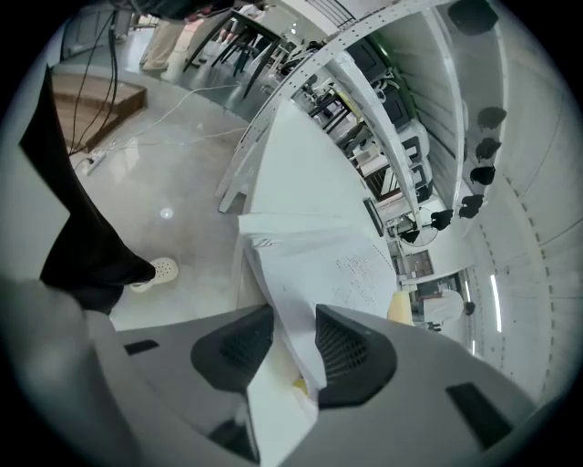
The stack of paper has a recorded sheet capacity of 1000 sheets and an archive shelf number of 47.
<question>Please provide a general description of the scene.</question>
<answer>A wide-angle view shows a gripper with two dark fingers close to a stack of white paper on a white surface. A person in dark trousers stands on a smooth grey floor to the left, where cables are also visible. The background contains tables, assorted equipment and bright lights.</answer>
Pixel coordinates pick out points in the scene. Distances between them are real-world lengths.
<question>I want to know how far the point at (373, 162) is from the point at (203, 230).</question>
<answer>Approx. 4.260 m.</answer>
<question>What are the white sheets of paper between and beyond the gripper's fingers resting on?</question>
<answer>The sheets of paper are resting on a white surface.</answer>
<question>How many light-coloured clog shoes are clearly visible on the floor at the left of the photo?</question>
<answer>One shoe.</answer>
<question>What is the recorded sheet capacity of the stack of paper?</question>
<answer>The recorded sheet capacity is 1000 sheets.</answer>
